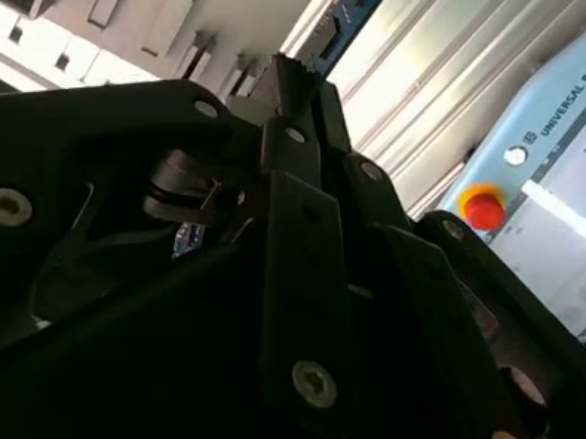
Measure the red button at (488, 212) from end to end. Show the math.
Real span ≈ 3.0 cm
Edge pixels: (465, 212), (505, 212)
Span in pixels = 505 - 465 = 40 px
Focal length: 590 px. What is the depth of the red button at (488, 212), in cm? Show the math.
Depth = focal length * real span / span in pixels = 590 * 3.0 / 40 = 44.2 cm
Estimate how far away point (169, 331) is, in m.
0.072
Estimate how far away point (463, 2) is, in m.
0.419
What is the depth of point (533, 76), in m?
0.419
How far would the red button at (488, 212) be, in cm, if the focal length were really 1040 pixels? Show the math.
Depth = focal length * real span / span in pixels = 1040 * 3.0 / 40 = 78.0 cm
